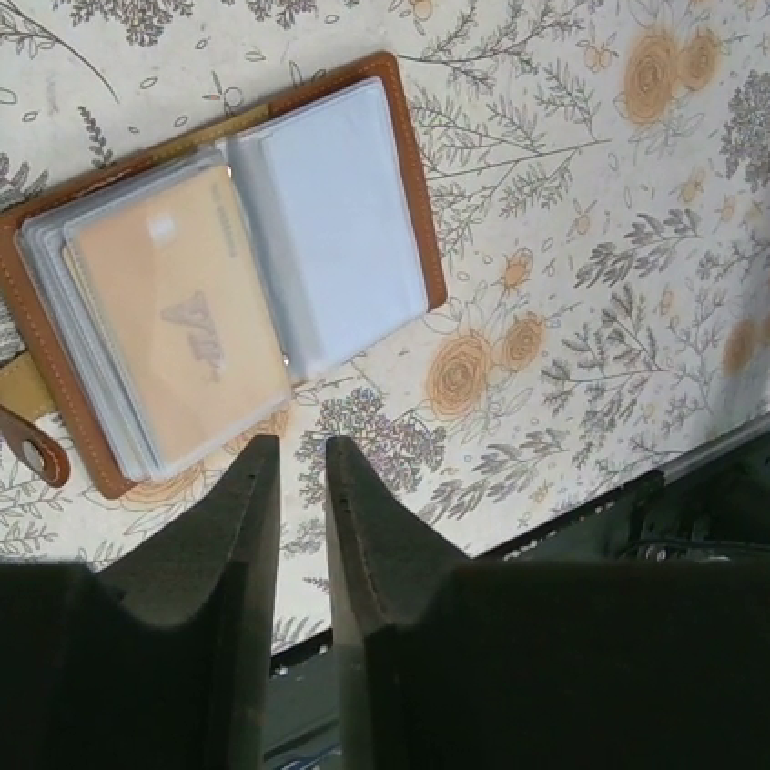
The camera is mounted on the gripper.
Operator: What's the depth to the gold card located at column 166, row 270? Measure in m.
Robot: About 0.240 meters
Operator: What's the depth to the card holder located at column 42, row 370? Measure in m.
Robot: About 0.239 meters
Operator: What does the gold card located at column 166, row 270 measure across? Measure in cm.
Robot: About 5.5 centimeters
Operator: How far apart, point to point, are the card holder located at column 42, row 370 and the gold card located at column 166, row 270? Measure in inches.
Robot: About 1.9 inches
